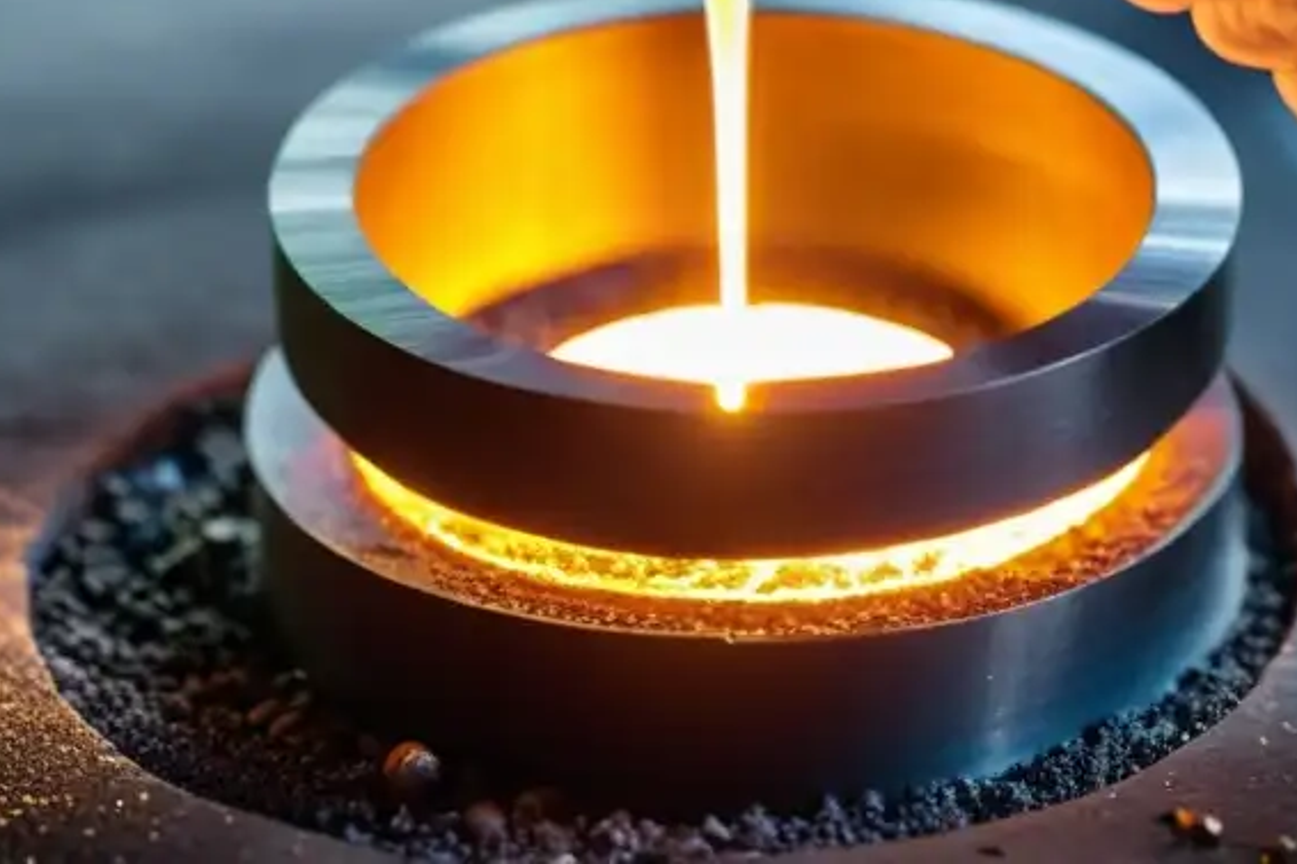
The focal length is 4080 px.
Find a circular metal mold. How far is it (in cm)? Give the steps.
Location: (745, 658)
Edge pixels: (280, 631), (1215, 645)
Span in the image = √((1215 - 280)² + (645 - 631)²) = 935 px
Actual span ≈ 12.8 cm
Depth = focal length × actual span / span in the image = 4080 × 12.8 / 935 = 55.9 cm
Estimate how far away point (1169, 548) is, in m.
0.577
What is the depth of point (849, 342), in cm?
65.6
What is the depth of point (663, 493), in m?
0.542
